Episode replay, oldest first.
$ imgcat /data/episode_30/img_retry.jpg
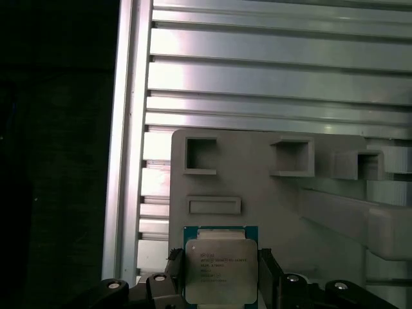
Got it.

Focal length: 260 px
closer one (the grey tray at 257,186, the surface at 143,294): the surface at 143,294
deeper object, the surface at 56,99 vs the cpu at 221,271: the surface at 56,99
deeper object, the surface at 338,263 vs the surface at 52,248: the surface at 52,248
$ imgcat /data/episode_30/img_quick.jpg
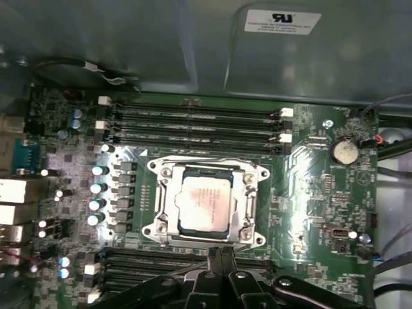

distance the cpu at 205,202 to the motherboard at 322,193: 0.100 metres
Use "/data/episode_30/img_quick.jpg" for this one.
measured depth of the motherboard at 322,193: 0.216 metres
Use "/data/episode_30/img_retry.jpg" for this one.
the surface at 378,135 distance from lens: 0.289 metres
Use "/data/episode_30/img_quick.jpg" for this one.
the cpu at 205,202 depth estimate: 0.210 metres
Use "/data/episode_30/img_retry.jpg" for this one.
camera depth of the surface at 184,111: 0.288 metres
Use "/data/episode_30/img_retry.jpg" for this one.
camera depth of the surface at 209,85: 0.288 metres
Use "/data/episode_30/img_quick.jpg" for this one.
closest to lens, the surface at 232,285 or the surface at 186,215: the surface at 232,285
